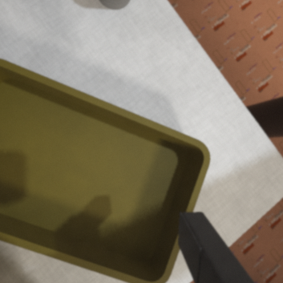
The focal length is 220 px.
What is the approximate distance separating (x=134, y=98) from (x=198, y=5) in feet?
3.206

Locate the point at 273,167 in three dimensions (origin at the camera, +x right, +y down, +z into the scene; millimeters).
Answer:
(136, 27, 245)

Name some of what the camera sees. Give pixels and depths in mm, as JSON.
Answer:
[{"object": "tray", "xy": [65, 174], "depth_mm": 194}]

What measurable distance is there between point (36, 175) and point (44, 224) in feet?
0.148

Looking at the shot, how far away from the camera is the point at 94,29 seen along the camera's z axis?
207 mm

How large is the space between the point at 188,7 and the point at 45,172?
1030 mm

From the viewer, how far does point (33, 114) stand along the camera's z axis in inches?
7.44

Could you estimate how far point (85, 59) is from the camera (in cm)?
20.4

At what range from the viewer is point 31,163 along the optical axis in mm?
187

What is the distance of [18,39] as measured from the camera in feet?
0.626

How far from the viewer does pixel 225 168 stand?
233 millimetres

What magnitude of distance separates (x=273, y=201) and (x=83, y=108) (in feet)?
0.707

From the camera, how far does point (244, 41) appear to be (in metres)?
1.025

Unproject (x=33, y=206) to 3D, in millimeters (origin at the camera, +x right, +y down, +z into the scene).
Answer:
(-96, 58, 187)

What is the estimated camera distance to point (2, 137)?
182 millimetres
